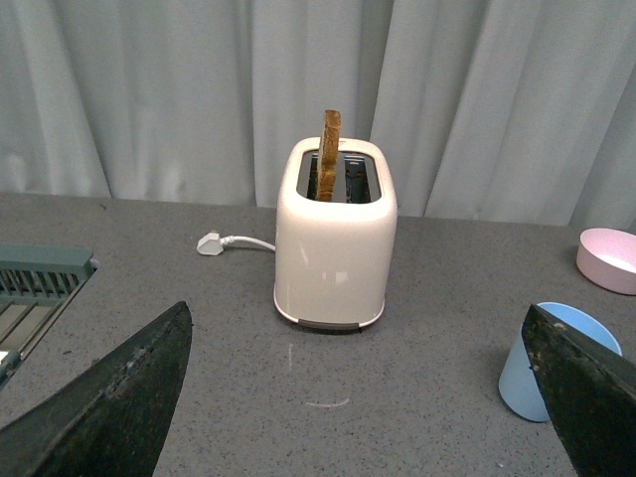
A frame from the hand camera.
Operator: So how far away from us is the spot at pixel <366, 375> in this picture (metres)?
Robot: Roughly 0.427 m
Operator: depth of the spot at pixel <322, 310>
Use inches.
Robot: Roughly 17.8 in
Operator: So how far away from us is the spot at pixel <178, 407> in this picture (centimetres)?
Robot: Roughly 38.4 cm
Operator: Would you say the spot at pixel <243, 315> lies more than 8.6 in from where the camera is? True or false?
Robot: True
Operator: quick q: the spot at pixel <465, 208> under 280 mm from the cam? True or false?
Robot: False
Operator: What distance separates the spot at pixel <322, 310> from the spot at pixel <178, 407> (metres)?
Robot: Roughly 0.178 m
